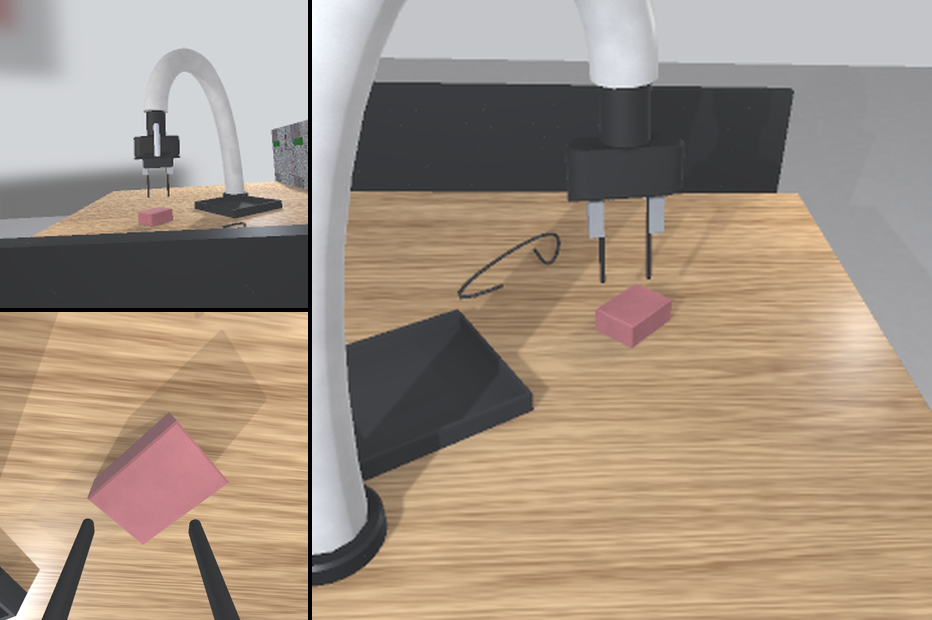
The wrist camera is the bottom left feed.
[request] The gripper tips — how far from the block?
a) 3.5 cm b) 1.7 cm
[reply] a)
